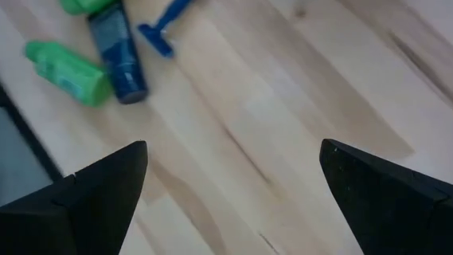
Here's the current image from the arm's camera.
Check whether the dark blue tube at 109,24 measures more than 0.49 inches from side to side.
yes
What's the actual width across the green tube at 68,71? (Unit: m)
0.034 meters
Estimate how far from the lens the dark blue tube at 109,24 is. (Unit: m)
0.235 meters
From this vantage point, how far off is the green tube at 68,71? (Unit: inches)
9.3 inches
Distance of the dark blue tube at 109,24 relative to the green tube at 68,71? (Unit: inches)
2.3 inches
